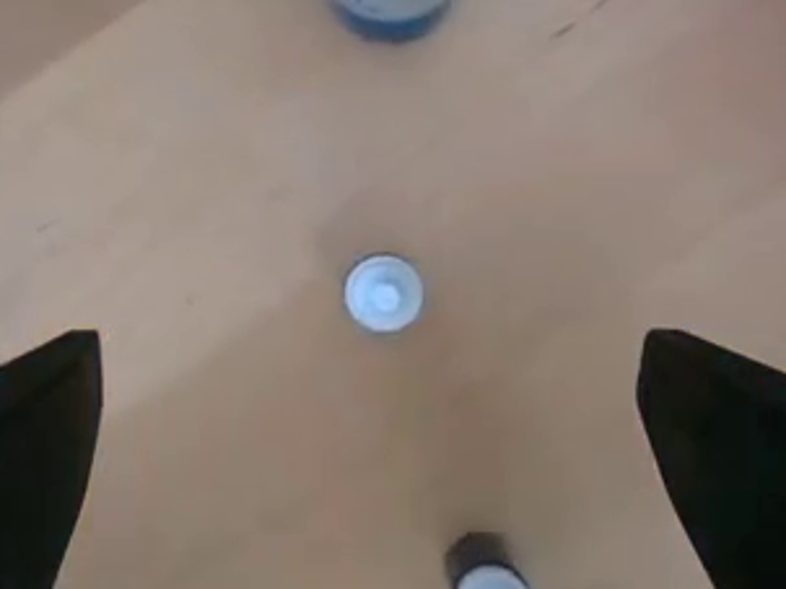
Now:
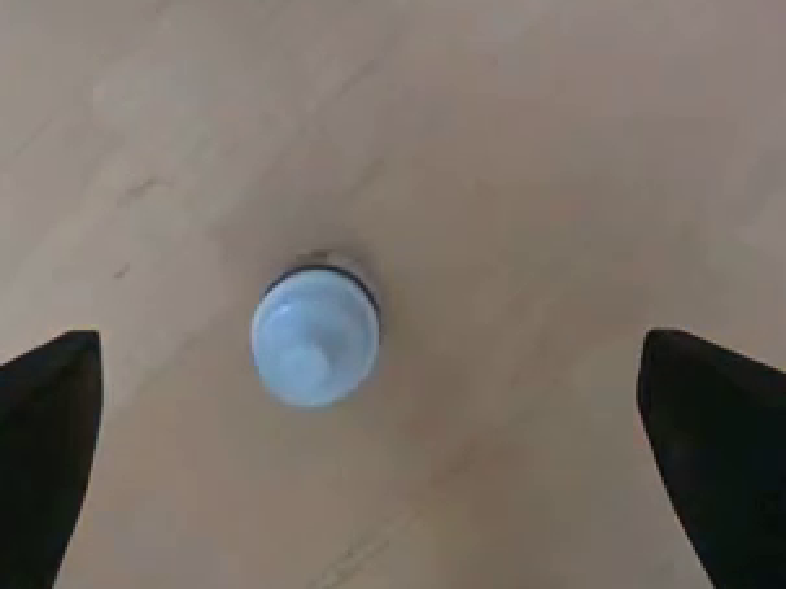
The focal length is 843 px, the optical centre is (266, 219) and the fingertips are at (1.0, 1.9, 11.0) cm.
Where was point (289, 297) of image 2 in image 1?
[373, 267]
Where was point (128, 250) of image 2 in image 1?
[256, 231]
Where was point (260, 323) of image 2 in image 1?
[356, 277]
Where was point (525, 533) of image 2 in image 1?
[492, 451]
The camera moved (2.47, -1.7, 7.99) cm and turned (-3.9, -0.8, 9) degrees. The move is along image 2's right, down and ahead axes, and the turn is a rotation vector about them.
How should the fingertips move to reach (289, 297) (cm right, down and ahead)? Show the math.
Match in image 1: (373, 267)
Lens distortion: small
Without the rotation = (373, 267) rotated by (3.9, 0.8, -9) degrees = (387, 192)
Parallax in y = 192 - 297 = -105 px
Pixels from centre = 192 - 219 = -27 px
Depth = (focal length * move down - pixels from centre * move ahead) / parallax = (843 * (-1.7) - (-27) * 7.99) / (-105) = (-1433.1 - (-215.73)) / (-105) = -1217.37 / (-105) = 11.6 cm
Right of the camera = (x - centre x) * depth / focal length = (289 - 266) * 11.6 / 843 = 0.3 cm
Down from the camera = (y - centre y) * depth / focal length = (297 - 219) * 11.6 / 843 = 1.1 cm
From the fingertips = (right, down, depth) - fingertips = (0.3, 1.1, 11.6) - (1.0, 1.9, 11.0) = (-0.7, -0.8, 0.6) cm
Between the fingers? maybe
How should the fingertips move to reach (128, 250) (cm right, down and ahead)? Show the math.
Match in image 1: (256, 231)
Lens distortion: small
Without the rotation = (256, 231) rotated by (3.9, 0.8, -9) degrees = (265, 174)
Parallax in x = 265 - 128 = 137 px
Pixels from centre = 265 - 266 = -1 px
Depth = (focal length * move right - pixels from centre * move ahead) / parallax = (843 * 2.47 - (-1) * 7.99) / 137 = (2082.21 - (-7.99)) / 137 = 2090.2 / 137 = 15.3 cm
Right of the camera = (x - centre x) * depth / focal length = (128 - 266) * 15.3 / 843 = -2.5 cm
Down from the camera = (y - centre y) * depth / focal length = (250 - 219) * 15.3 / 843 = 0.6 cm
From the fingertips = (right, down, depth) - fingertips = (-2.5, 0.6, 15.3) - (1.0, 1.9, 11.0) = (-3.5, -1.3, 4.3) cm
Between the fingers? no
